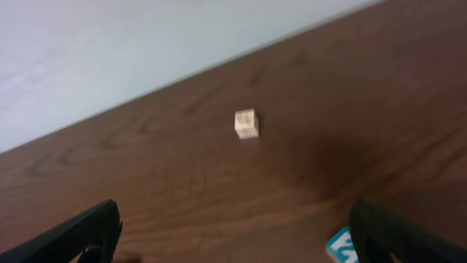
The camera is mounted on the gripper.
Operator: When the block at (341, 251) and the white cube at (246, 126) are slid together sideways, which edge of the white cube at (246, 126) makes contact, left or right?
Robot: right
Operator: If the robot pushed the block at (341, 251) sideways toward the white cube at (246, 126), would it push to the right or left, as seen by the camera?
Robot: left
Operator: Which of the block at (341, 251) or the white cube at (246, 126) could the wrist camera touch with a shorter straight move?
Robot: the block
